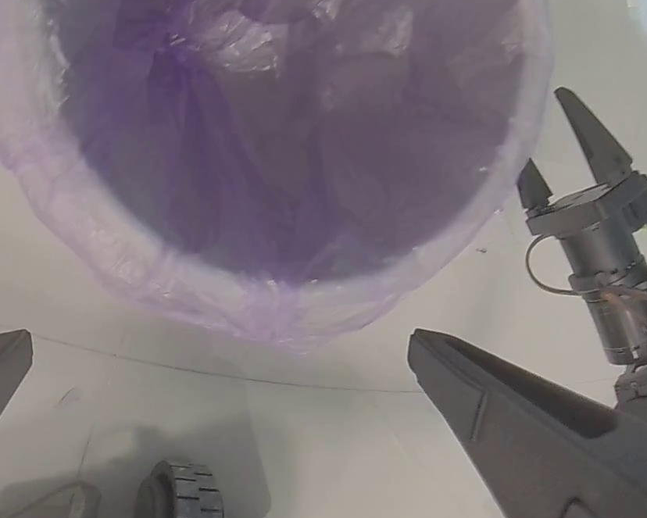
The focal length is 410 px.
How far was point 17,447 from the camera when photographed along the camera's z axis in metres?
0.399

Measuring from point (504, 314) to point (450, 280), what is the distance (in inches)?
6.11

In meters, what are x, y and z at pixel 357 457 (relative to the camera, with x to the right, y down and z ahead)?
(0.061, 0.306, 0.635)

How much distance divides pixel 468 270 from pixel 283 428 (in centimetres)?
32.3

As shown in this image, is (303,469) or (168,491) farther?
(303,469)

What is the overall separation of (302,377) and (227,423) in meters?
0.110

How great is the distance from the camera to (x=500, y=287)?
24.70 inches

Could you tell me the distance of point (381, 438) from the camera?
639 millimetres

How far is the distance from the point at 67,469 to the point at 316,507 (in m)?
0.386

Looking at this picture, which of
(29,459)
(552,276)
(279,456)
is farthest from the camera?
(552,276)

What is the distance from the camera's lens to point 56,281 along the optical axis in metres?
0.359

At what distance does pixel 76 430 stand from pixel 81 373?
0.085 meters

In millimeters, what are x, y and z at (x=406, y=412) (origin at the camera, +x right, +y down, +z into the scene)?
(131, 235, 639)

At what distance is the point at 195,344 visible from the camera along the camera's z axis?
1.466 ft

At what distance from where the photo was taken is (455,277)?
0.574 m

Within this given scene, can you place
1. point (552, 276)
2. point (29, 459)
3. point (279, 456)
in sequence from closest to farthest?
point (29, 459) → point (279, 456) → point (552, 276)

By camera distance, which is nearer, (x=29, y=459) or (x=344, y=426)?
(x=29, y=459)

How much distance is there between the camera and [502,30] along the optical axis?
7.29 inches

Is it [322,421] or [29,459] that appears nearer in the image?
[29,459]

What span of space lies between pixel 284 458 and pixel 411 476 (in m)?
0.282

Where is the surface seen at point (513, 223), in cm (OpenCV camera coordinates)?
(27.9, -4.1, 59.3)

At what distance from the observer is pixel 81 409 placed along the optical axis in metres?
0.422

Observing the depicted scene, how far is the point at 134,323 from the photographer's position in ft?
1.342
